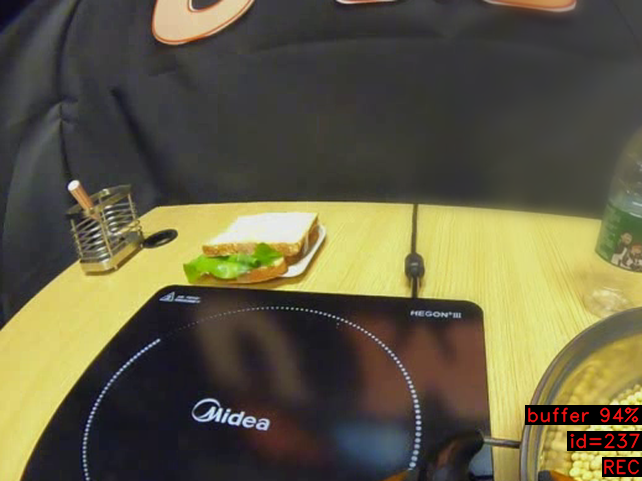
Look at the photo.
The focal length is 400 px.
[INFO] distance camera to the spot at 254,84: 64.1 cm.
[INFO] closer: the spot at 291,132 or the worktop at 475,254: The worktop at 475,254.
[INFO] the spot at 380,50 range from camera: 54.9 cm.
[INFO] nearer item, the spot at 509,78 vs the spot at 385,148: The spot at 509,78.
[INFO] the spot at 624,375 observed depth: 16.1 cm.
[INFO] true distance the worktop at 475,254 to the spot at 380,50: 38.9 cm.
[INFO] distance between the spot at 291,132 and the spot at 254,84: 12.6 cm.
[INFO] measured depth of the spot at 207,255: 42.3 cm.
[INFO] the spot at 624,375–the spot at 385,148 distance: 52.8 cm.
